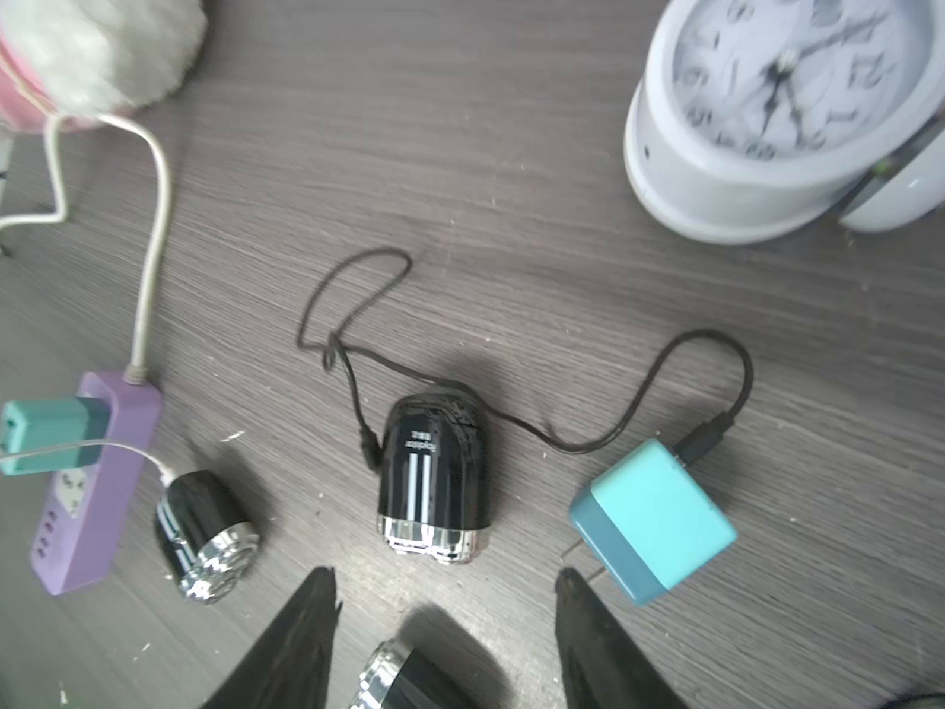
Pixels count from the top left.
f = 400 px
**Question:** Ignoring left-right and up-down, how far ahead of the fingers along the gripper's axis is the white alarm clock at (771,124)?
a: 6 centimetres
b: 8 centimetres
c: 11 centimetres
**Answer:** b

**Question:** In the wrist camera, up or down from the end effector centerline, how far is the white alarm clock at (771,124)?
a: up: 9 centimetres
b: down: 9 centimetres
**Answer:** a

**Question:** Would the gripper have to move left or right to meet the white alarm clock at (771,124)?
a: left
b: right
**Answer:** b

